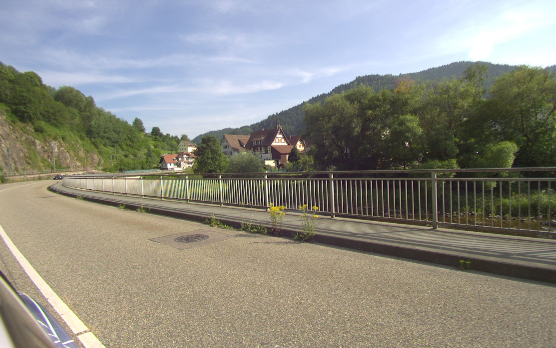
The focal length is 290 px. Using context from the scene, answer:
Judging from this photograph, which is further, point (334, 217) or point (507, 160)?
point (507, 160)

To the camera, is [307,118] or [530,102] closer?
[530,102]

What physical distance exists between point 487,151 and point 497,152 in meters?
2.13

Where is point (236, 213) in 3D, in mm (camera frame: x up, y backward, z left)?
(-1222, -8882, 1146)

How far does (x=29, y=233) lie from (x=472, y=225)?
10.5 metres

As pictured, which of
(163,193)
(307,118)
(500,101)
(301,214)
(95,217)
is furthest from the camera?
(307,118)

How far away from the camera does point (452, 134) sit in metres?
34.1

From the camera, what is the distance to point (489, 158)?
3190 centimetres

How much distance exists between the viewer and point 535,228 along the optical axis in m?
4.89

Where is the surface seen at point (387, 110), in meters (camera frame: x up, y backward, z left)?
(9.42, -44.52, -17.62)

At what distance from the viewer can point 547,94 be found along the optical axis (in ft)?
111

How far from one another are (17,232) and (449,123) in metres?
42.9

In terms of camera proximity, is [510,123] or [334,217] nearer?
[334,217]

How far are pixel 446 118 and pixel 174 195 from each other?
115 ft

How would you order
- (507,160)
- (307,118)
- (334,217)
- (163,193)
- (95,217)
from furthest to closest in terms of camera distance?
(307,118)
(507,160)
(163,193)
(95,217)
(334,217)

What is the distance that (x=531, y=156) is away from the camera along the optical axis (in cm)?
3508

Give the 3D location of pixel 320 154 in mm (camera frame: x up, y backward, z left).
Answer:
(3273, -51605, -8398)

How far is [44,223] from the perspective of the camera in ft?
30.3

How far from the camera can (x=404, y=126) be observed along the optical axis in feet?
116

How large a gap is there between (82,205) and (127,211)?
4.86 metres

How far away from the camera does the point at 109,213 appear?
11646 millimetres

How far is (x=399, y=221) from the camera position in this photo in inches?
258

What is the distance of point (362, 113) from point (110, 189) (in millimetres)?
36659
